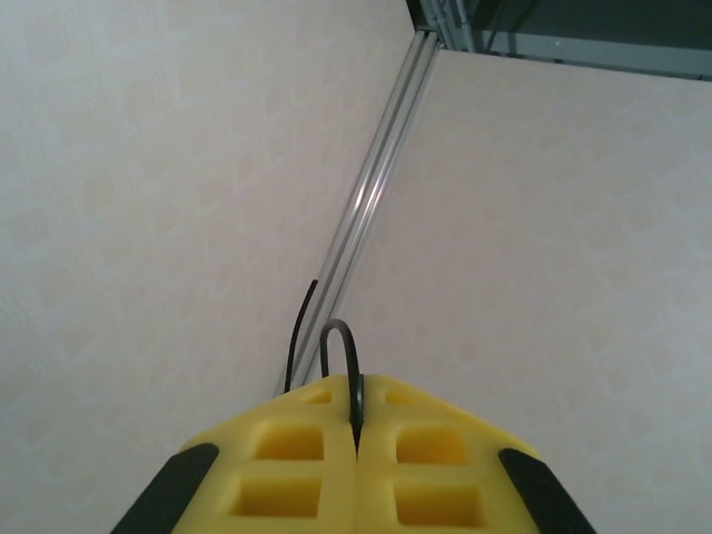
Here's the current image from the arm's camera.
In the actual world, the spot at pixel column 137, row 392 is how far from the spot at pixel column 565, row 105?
0.606 m

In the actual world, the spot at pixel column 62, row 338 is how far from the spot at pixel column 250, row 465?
0.319 m

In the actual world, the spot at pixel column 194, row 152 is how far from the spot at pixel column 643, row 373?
0.521 m

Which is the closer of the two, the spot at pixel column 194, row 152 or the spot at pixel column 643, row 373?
The spot at pixel column 194, row 152

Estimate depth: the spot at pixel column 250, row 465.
0.061 m

